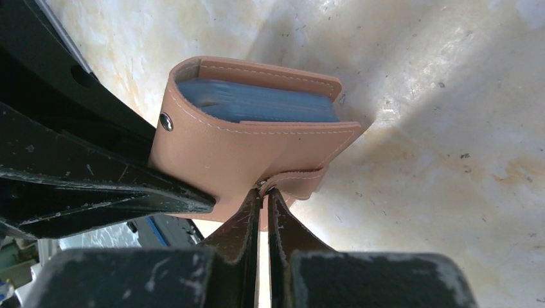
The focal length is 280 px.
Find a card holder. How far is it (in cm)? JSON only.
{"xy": [227, 156], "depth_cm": 10.7}
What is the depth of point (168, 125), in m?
0.095
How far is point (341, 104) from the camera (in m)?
0.130
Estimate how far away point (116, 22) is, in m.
0.233
